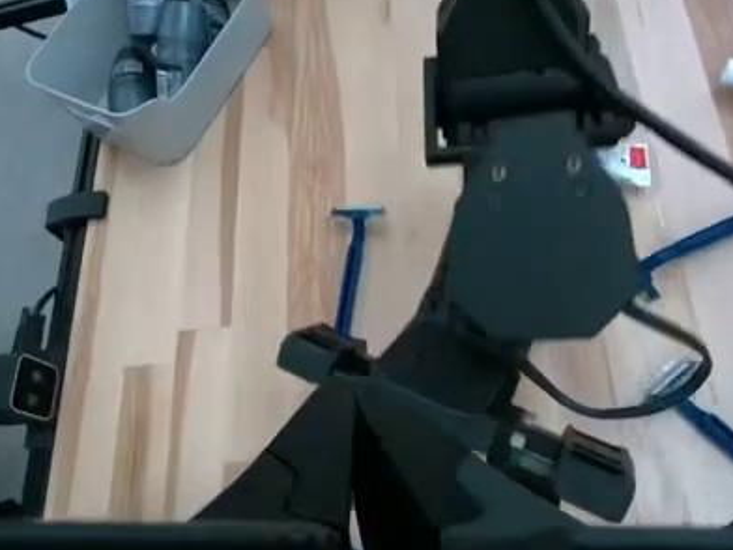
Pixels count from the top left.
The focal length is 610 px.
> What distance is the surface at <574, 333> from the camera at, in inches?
The surface at <574, 333> sits about 8.4 in away.
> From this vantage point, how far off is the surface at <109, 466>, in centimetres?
About 42.4 cm from the camera.
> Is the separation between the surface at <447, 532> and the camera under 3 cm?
no
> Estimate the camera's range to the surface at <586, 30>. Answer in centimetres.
Close to 26.9 cm.
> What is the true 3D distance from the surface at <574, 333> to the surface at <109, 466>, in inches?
Around 14.0 in, point to point.
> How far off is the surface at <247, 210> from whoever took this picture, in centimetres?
Its depth is about 49.3 cm.
